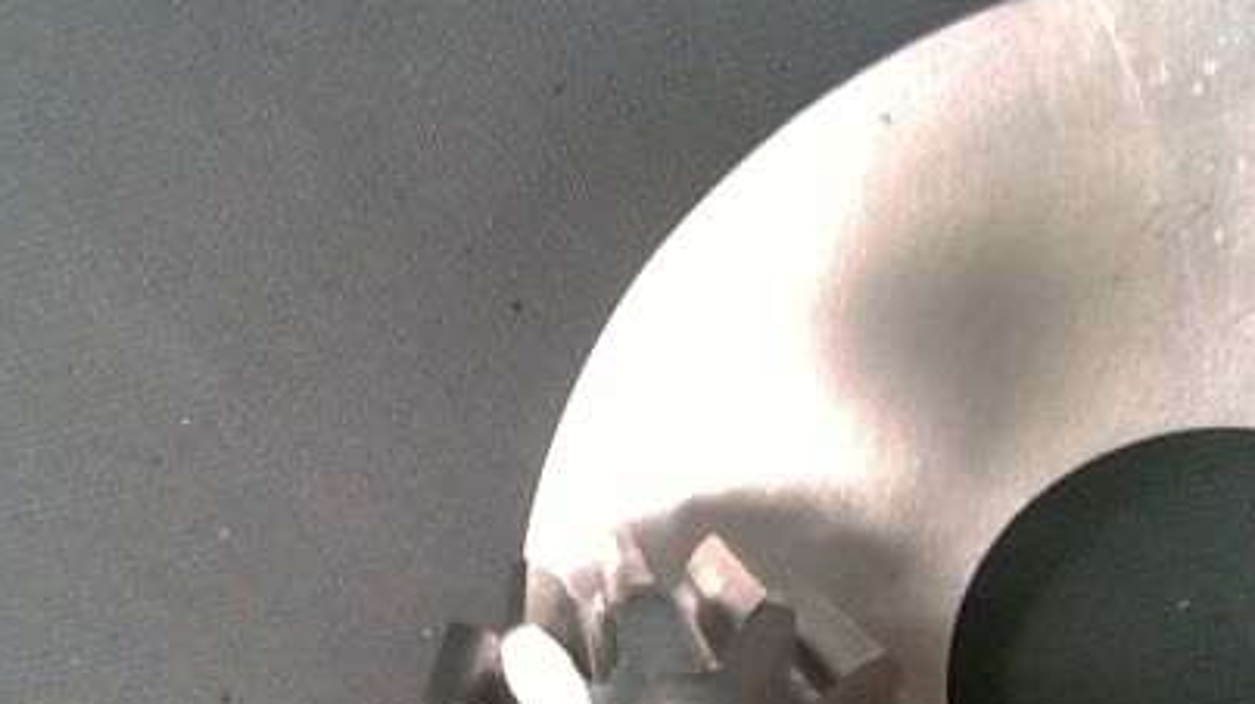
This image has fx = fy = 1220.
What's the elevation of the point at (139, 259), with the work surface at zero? 0.0 cm
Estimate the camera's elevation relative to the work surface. 12.4 cm
